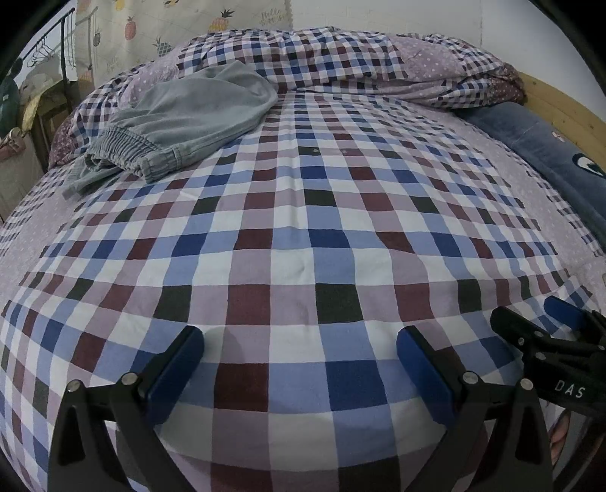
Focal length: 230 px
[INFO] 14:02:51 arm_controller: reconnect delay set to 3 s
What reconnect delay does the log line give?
The reconnect delay is 3 s.
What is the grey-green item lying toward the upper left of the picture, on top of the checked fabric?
A crumpled piece of clothing
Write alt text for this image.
Black and blue gripper fingers in front of a checked bed with a crumpled garment on it.
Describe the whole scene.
A wide-angle view looks across a bed covered in blue, white and maroon checked fabric, with a crumpled grey-green garment on it and bunched-up bedding at the far end. Black gripper parts with blue pads reach in from the bottom, and another similar part is at the right edge. Behind the bed are a pale wall and a light curtain printed with pineapples.
how about the checked bed sheet at 303,235, is it farther than 12 centimetres from the camera
True or false?
True.
What's the distance to the spot at 150,221 from the camera position? (Unit: centimeters) Round it. Say it as you would aloud.
Nineteen centimetres.
what depth is the spot at 444,270 at
(Unit: centimeters) Round it. Say it as you would aloud.
Fifteen centimetres.
